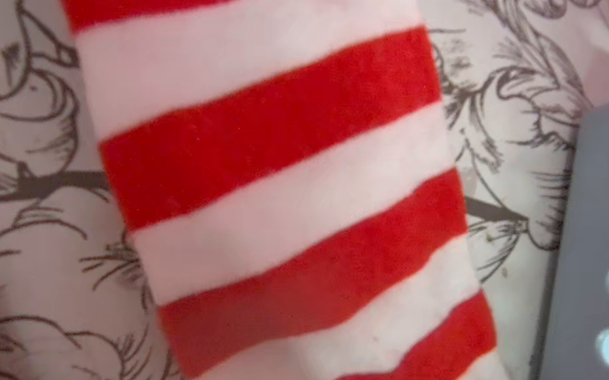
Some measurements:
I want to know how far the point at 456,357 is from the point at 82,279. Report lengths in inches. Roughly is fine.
3 inches

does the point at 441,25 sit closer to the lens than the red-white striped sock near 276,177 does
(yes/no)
no

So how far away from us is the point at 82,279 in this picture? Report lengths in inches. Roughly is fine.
3 inches

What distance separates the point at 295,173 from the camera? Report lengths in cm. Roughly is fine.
9 centimeters

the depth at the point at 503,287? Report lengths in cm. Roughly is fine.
12 centimeters

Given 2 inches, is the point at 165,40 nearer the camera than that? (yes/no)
no

